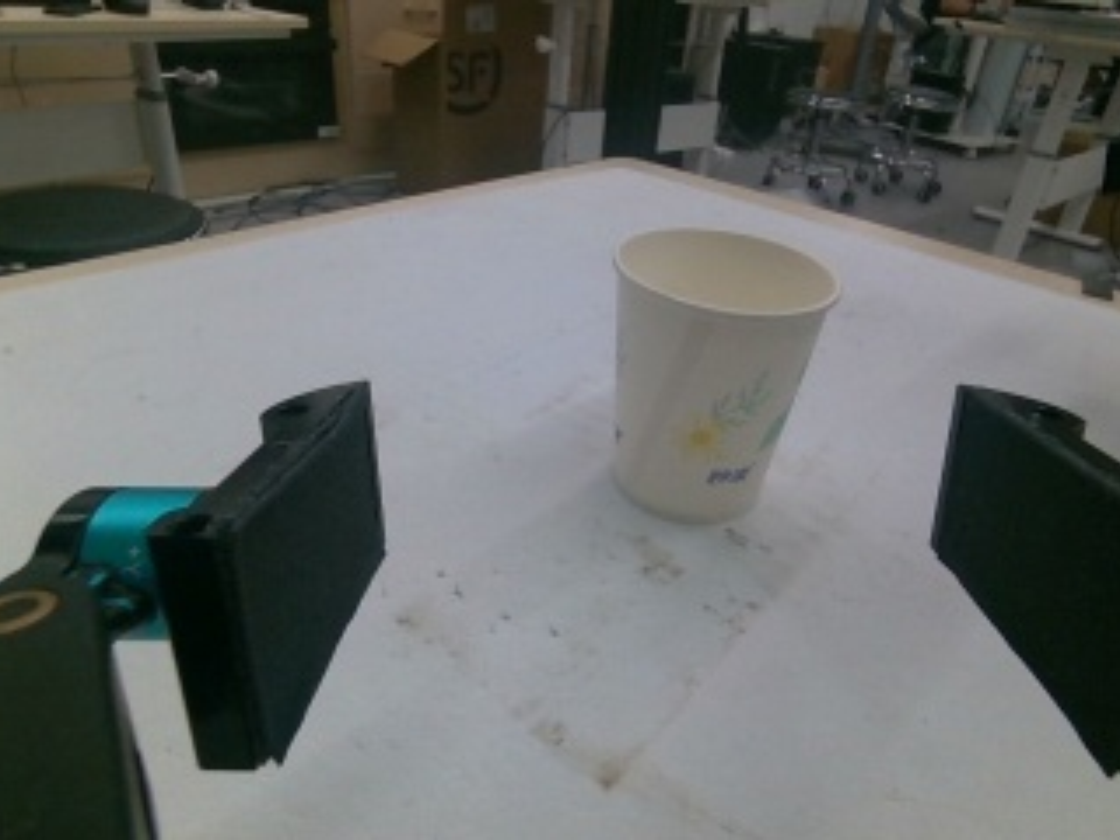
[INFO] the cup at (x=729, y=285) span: 0.096 m.
